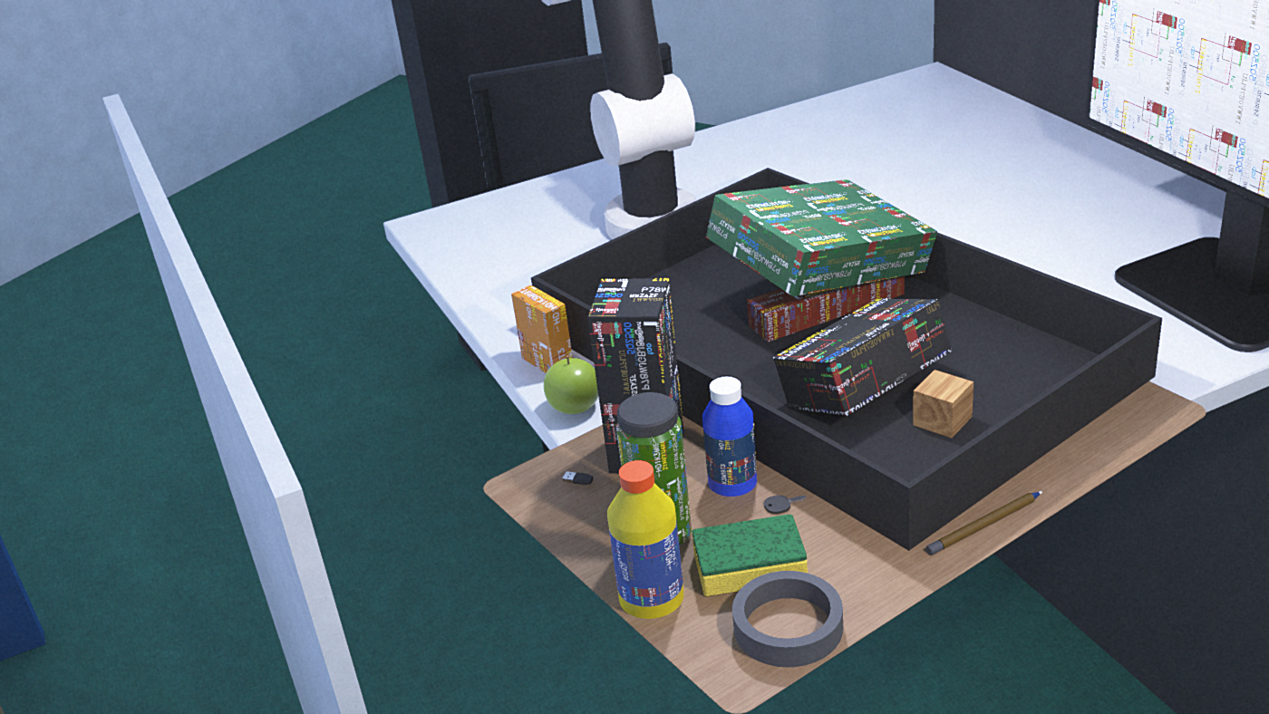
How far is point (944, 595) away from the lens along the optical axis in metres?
2.573

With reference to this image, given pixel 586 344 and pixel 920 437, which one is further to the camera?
pixel 586 344

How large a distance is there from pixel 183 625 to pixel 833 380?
1789 millimetres

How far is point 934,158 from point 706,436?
0.831m

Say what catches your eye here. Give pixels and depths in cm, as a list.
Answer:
- box (862, 355): 142.5 cm
- bottle (644, 545): 119.3 cm

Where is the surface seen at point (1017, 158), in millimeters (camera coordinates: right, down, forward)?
(555, -289, 1971)

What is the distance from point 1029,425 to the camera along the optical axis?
1.341m

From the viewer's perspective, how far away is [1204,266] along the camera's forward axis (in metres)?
1.645

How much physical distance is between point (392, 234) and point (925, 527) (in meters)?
0.988

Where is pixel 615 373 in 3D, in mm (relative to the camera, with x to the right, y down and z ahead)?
(-19, 17, 1359)

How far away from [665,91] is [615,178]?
28.9 centimetres

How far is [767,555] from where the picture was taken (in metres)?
1.250

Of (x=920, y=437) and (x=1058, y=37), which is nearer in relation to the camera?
(x=920, y=437)

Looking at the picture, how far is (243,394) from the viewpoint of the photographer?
1113mm

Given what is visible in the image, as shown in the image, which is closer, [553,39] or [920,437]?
[920,437]

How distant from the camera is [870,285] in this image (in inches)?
64.65

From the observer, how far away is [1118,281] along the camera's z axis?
5.402 ft

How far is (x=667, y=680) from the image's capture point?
246.1 cm
